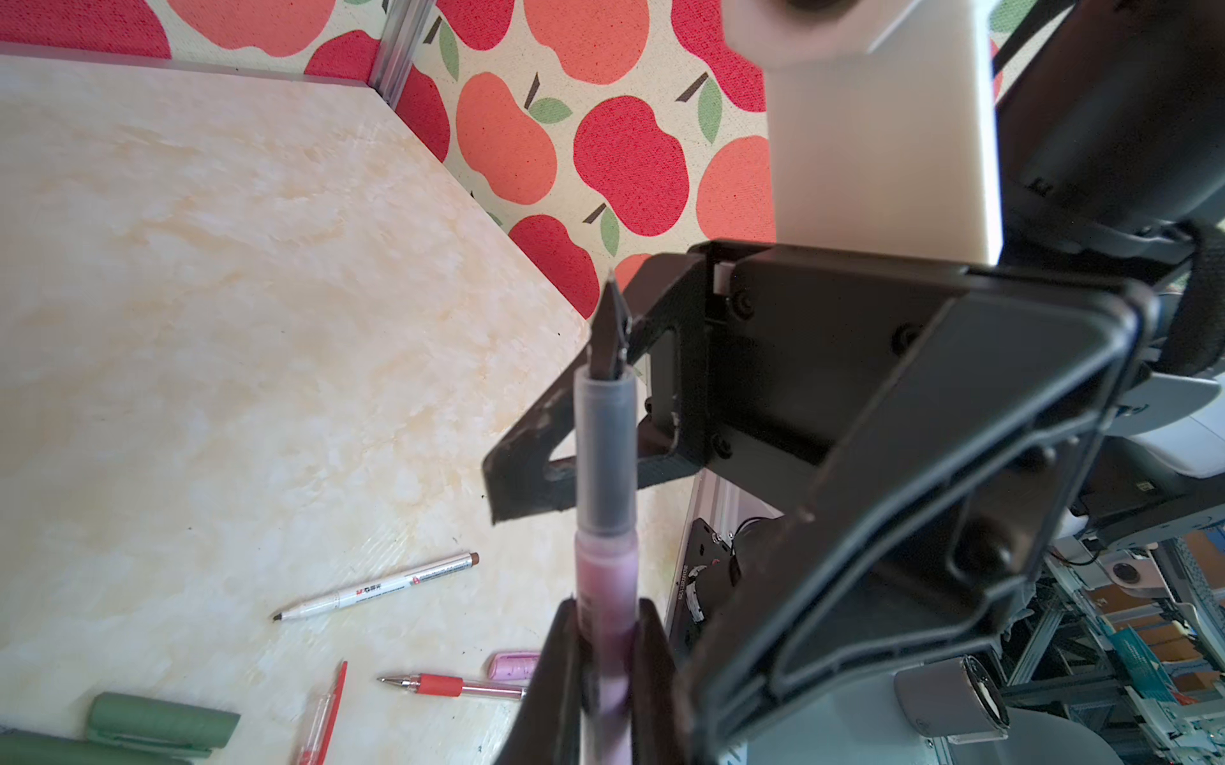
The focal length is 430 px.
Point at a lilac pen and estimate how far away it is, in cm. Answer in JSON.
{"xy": [606, 394], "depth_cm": 6.6}
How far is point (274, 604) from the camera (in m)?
0.26
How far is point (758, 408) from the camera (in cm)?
12.6
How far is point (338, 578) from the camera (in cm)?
28.5
